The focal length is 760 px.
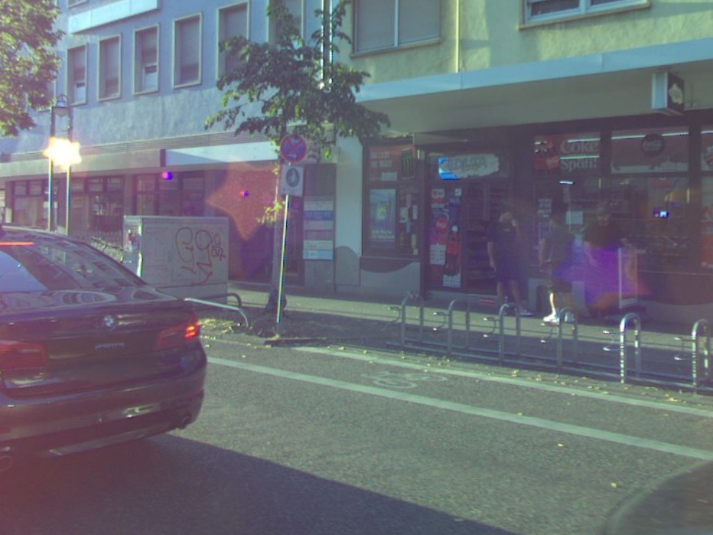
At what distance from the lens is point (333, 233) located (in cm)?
1649

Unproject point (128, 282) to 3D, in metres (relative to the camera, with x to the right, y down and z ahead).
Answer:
(-1.46, 0.09, 4.84)

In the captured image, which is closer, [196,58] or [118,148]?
[196,58]

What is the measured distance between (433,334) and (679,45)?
5.17 m

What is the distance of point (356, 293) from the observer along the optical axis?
53.2ft

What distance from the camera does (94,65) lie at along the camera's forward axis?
872 inches

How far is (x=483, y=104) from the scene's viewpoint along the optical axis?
14042 mm

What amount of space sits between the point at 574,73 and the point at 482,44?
3326 mm

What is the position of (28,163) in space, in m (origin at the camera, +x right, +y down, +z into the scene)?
(-10.89, -3.33, 24.68)

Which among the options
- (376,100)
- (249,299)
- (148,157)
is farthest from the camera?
(148,157)

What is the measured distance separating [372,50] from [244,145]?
13.5 feet

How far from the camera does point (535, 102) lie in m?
13.5

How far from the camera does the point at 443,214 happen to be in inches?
588

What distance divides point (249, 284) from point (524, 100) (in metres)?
8.09

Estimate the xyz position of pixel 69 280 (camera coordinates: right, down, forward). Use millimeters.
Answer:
(-1778, 79, 4672)

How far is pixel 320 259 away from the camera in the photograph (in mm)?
16677

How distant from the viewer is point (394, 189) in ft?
51.0

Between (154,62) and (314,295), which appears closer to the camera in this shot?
(314,295)

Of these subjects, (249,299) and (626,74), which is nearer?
(626,74)

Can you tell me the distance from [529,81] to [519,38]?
2.13 meters

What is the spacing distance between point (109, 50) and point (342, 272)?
11.1 meters

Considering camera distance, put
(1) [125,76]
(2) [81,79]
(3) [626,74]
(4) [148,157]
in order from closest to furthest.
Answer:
1. (3) [626,74]
2. (4) [148,157]
3. (1) [125,76]
4. (2) [81,79]

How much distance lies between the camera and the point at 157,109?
66.4 ft
